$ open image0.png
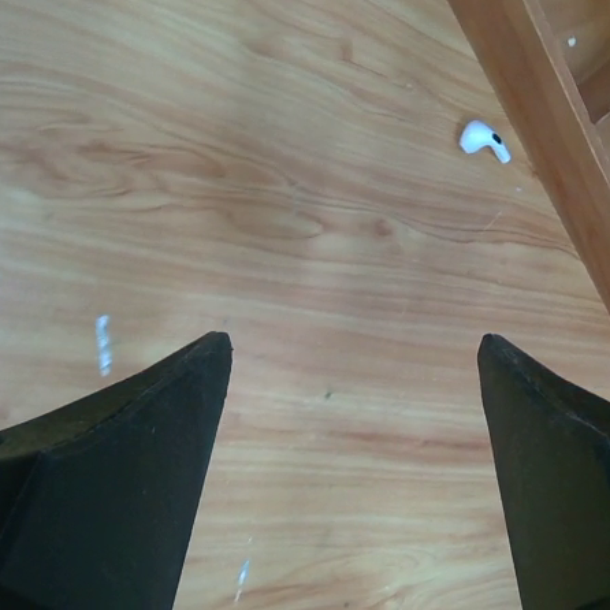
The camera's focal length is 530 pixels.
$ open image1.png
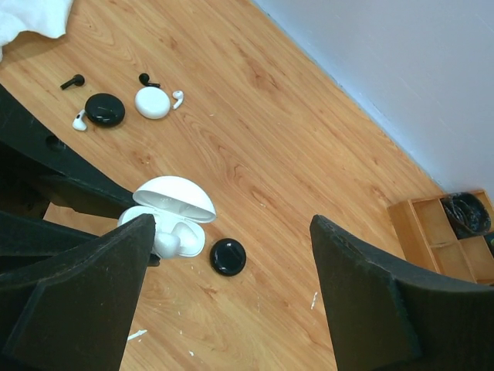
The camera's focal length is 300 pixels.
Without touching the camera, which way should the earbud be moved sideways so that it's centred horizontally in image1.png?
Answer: Right
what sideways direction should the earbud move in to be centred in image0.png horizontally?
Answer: Left
